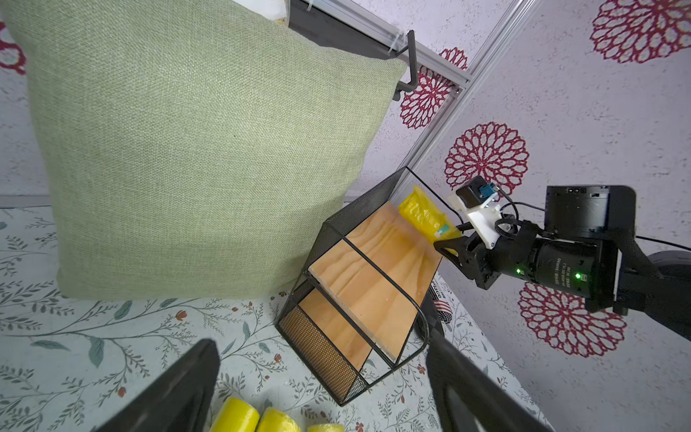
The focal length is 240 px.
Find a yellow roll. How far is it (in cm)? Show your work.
Pixel: (238, 417)
Edge pixels: (218, 414), (258, 414)
Span in the image = 258 - 218 = 40 px
Real span ≈ 4.9 cm
Distance from the camera = focal length * real span / span in the image = 240 * 4.9 / 40 = 29.4 cm
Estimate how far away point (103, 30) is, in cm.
17.3
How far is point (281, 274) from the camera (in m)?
0.383
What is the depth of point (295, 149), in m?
0.280
